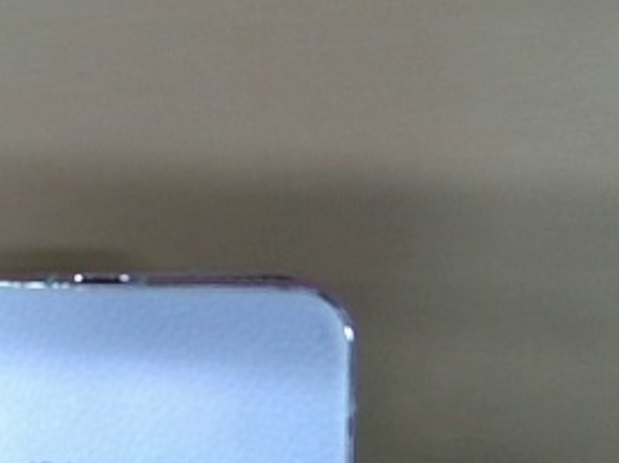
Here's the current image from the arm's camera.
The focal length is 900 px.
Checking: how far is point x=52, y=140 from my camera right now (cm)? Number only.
17.0
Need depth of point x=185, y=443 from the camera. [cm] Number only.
13.2
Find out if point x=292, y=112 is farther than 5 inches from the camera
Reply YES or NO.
YES
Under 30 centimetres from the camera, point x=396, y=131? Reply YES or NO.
YES
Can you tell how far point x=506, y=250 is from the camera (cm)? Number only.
19.4
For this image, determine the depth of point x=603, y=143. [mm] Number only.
196
